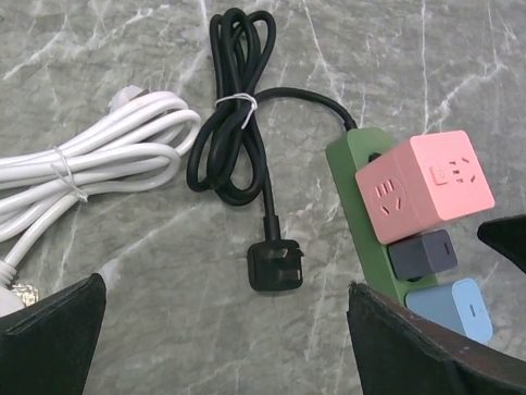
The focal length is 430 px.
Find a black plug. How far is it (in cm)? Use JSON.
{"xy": [276, 267], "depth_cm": 28.8}
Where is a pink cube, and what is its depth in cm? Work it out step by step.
Location: (425, 186)
Edges: (364, 203), (479, 163)
Apparent span = sqrt((479 - 364)^2 + (203 - 163)^2) = 122 px
Actual span ≈ 8.2 cm
Distance from the camera = focal length * actual span / apparent span = 430 * 8.2 / 122 = 28.9 cm
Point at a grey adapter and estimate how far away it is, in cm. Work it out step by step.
Location: (425, 255)
Edges: (391, 265), (451, 246)
Apparent span = sqrt((451 - 391)^2 + (265 - 246)^2) = 63 px
Actual span ≈ 4.3 cm
Distance from the camera = focal length * actual span / apparent span = 430 * 4.3 / 63 = 29.3 cm
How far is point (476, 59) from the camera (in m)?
0.494
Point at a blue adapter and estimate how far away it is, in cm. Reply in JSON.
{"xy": [455, 307], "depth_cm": 27.6}
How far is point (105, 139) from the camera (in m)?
0.241
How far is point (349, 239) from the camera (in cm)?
34.7
